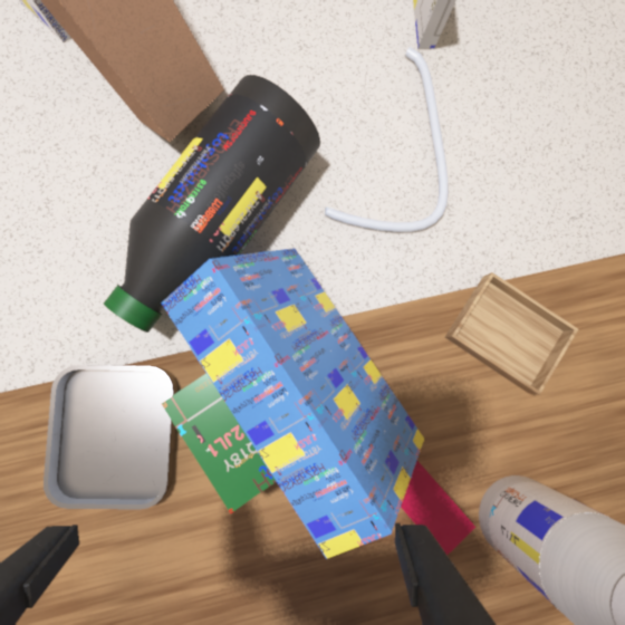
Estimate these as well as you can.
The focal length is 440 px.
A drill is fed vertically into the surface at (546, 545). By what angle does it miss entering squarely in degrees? 90°
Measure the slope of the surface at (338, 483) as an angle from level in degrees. 31°
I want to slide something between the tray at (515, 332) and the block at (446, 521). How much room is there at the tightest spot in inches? 3.0 inches
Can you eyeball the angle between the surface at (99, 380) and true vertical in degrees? 90°
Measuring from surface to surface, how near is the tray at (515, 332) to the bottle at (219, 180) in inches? 5.4 inches
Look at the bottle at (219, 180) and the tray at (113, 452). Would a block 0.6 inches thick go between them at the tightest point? yep
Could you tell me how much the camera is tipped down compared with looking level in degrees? 83°
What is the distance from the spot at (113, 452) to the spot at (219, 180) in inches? 7.0 inches
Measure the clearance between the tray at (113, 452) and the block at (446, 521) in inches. 5.1 inches
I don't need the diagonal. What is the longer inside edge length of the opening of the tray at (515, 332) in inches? 2.4 inches
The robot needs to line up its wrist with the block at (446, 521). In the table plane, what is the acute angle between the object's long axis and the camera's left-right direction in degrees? 49°
